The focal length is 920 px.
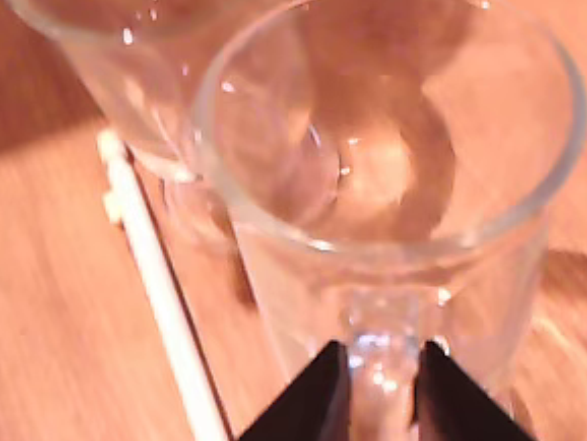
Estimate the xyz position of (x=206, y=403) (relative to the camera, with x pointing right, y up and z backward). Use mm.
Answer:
(-24, -50, -258)

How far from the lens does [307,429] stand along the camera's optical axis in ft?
0.338

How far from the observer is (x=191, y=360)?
0.864 feet

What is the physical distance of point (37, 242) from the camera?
292mm

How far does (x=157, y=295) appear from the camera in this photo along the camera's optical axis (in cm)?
27.3

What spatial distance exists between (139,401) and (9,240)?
0.227 feet

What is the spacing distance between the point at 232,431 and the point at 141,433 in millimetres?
25

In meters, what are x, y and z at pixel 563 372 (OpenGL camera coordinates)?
(0.074, -0.042, -0.250)

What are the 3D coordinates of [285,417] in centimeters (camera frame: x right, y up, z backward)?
(-0.1, -2.2, -10.6)

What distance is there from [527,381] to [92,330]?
12.5 cm

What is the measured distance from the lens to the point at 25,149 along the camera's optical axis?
0.308 meters

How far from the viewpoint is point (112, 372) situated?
270 millimetres

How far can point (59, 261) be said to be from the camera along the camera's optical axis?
0.945 feet

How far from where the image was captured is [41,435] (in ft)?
0.871

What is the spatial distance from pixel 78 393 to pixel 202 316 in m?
0.040

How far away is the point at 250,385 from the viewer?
26.2cm

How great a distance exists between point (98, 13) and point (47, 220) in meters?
0.095
